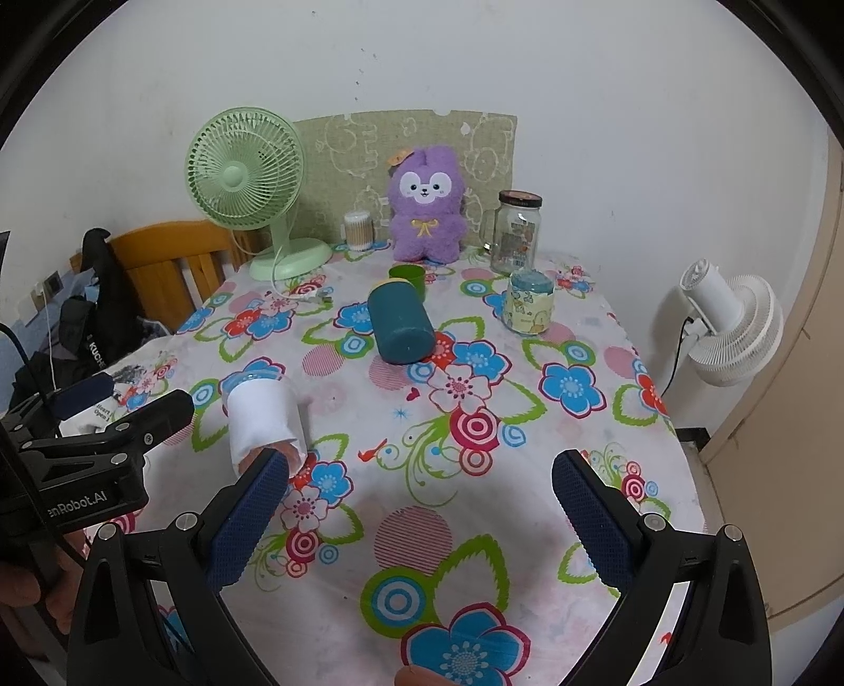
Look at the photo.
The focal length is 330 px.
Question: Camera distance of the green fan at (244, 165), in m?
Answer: 0.366

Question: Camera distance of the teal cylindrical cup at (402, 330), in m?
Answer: 0.333

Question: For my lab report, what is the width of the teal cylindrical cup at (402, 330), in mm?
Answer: 61

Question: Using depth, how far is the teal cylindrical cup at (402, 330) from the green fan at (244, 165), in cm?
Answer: 35.6

